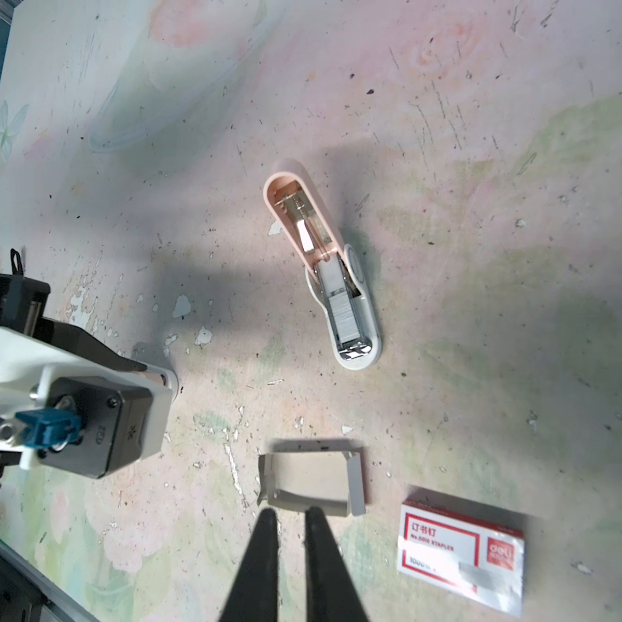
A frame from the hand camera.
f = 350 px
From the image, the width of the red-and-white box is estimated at 3.3 centimeters.
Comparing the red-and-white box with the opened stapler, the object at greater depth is the opened stapler.
